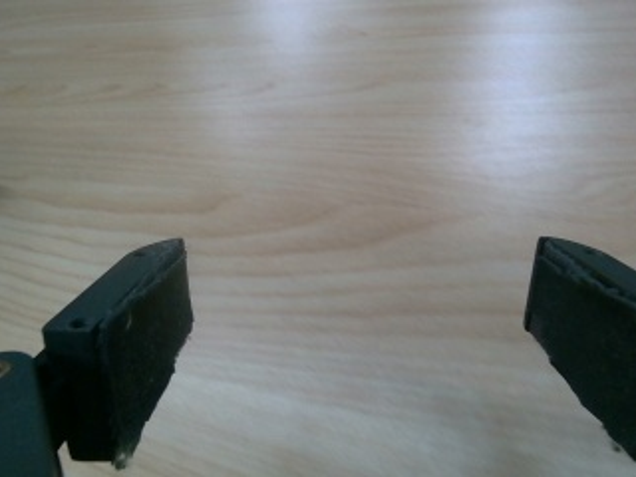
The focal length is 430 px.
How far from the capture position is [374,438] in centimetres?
12.3

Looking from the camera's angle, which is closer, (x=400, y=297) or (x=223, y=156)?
(x=400, y=297)

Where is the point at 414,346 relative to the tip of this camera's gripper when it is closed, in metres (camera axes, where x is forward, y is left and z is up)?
(0.026, -0.021, -0.028)

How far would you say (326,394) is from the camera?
0.439 feet

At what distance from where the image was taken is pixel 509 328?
13.7 cm

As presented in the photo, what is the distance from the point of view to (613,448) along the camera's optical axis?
11.1cm

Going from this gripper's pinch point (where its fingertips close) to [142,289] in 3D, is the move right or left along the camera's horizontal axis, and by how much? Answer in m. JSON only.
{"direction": "left", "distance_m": 0.041}

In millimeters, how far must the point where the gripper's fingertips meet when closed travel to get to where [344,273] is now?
51

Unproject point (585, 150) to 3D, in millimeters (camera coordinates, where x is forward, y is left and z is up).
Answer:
(182, -114, 38)

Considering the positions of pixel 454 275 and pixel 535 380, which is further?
pixel 454 275

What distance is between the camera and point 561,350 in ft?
0.270

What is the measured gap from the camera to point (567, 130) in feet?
0.629

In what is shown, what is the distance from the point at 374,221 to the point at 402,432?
3.24 inches

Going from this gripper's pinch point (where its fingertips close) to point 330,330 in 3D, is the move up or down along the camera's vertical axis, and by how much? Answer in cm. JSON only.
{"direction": "down", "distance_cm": 2.5}

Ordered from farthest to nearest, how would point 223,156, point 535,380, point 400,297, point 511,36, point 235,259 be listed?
point 511,36, point 223,156, point 235,259, point 400,297, point 535,380

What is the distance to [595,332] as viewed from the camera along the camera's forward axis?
0.239 ft

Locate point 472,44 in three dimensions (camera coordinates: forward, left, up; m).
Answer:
(0.254, -0.092, 0.115)

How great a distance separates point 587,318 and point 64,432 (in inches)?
3.45

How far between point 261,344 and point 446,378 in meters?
0.062

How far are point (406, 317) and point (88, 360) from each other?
0.344 ft

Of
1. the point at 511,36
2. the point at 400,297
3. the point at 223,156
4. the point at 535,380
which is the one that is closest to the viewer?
the point at 535,380

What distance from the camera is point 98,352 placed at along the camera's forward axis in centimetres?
6.3

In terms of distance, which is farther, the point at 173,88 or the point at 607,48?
the point at 173,88

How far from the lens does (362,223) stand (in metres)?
0.177

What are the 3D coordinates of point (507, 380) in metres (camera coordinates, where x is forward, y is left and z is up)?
(0.127, -0.056, -0.042)

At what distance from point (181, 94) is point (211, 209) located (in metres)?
0.118
